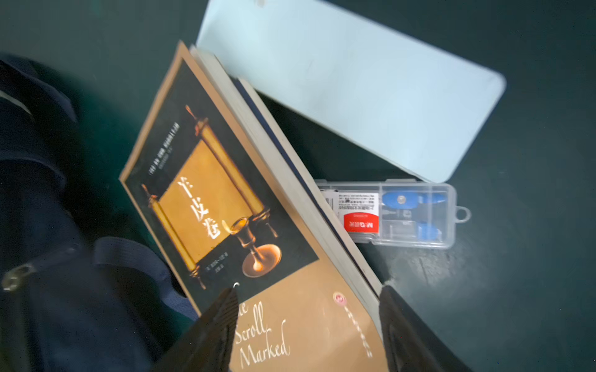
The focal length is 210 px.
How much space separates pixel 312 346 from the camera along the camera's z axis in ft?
0.453

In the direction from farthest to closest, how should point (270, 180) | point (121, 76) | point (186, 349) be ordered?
1. point (121, 76)
2. point (270, 180)
3. point (186, 349)

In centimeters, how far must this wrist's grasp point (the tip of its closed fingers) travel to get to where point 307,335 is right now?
6.1

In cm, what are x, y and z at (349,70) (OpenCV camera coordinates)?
(3.6, -7.4, 14.5)

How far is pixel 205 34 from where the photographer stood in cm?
17.3

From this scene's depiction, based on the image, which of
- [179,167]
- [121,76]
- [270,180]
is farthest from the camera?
[121,76]

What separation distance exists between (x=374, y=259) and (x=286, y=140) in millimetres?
113

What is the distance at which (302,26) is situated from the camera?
15.0cm

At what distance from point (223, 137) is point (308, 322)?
0.127m

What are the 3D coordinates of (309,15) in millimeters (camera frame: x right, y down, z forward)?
(8, -112, 148)

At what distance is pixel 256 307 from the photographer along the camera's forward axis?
6.06 inches

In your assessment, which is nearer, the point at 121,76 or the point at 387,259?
the point at 387,259

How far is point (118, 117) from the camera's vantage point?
0.714ft

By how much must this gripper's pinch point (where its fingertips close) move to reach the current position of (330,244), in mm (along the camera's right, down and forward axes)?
(20, -16, 34)

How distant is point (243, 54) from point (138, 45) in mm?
121

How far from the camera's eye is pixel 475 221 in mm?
148

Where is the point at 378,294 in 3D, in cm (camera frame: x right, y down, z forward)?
(5.2, 6.6, 13.5)

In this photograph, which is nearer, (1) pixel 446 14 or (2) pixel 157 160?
(1) pixel 446 14

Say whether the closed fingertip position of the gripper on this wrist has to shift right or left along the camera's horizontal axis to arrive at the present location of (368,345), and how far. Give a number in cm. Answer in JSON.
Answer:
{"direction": "right", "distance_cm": 4.0}

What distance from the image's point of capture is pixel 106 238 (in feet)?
0.742

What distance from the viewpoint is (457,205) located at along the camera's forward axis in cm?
14.9

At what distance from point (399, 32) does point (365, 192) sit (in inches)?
4.15

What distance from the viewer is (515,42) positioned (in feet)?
0.432

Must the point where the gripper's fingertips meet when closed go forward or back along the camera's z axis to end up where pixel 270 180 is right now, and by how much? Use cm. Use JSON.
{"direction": "forward", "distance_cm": 3.5}

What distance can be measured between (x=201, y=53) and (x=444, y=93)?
6.30 inches

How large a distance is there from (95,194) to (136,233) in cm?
6.8

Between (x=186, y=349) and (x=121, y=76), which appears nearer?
(x=186, y=349)
